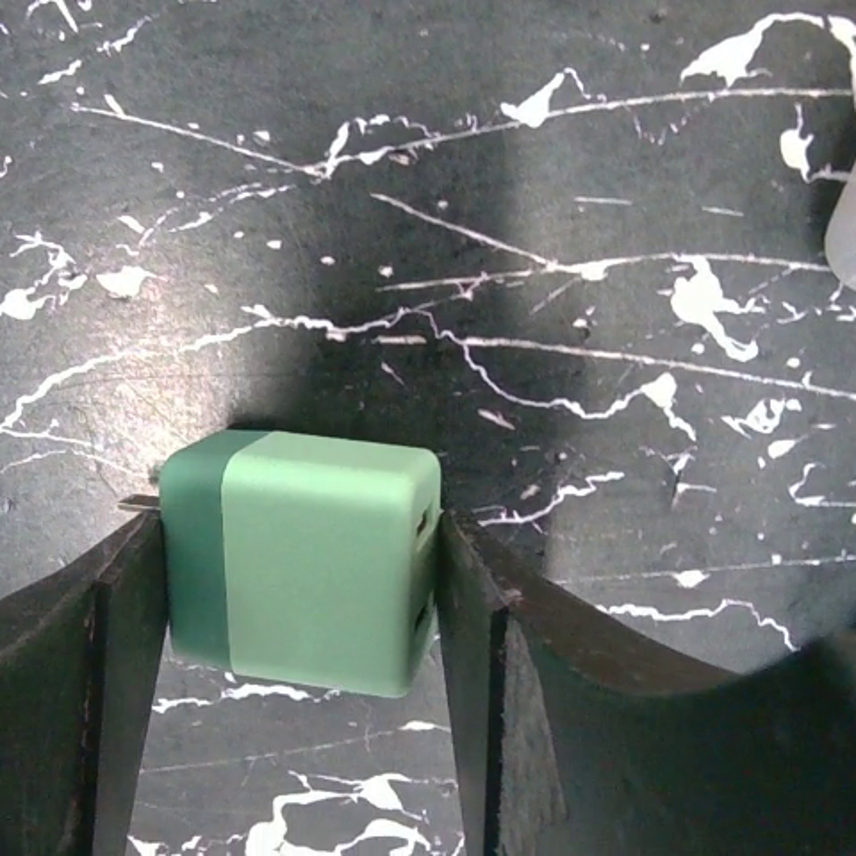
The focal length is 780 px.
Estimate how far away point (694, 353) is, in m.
0.146
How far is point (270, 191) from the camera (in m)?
0.145
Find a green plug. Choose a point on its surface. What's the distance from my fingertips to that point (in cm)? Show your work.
Where the fingertips would meet: at (302, 527), depth ≈ 14.9 cm
Green plug: at (300, 562), depth ≈ 13.0 cm
Ahead = object depth - fingertip depth = 13.0 - 14.9 = -1.9 cm
Right of the fingertips ≈ 0.1 cm
Down from the fingertips ≈ 0.4 cm
Total distance = sqrt(ahead^2 + right^2 + down^2) = sqrt((-1.9)^2 + 0.1^2 + 0.4^2) = 1.9 cm
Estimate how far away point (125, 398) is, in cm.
15.7
